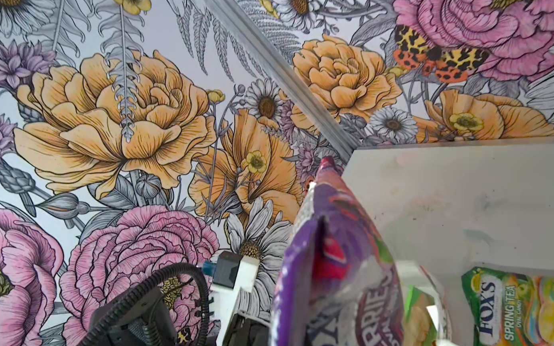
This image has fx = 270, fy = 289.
**Question:** what depth is pixel (351, 335) at
I need it in mm.
**Answer:** 85 mm

**Question:** what depth is pixel (137, 110) at
I need it in mm.
**Answer:** 579 mm

**Question:** what depth is pixel (280, 225) at
I need it in mm.
**Answer:** 782 mm

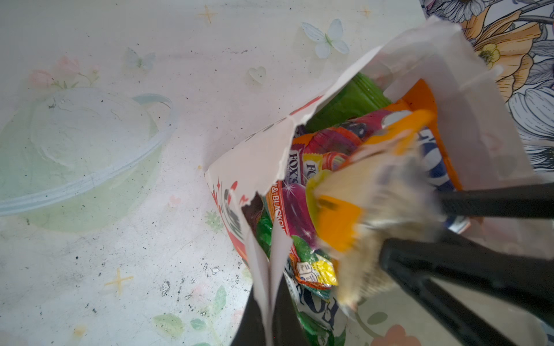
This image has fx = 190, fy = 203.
**Question:** what depth is pixel (178, 147) at
I need it in mm.
**Answer:** 311 mm

**Question:** what depth is pixel (469, 89) at
I need it in mm.
**Answer:** 129 mm

**Question:** what depth is pixel (141, 168) at
I need it in mm.
**Answer:** 292 mm

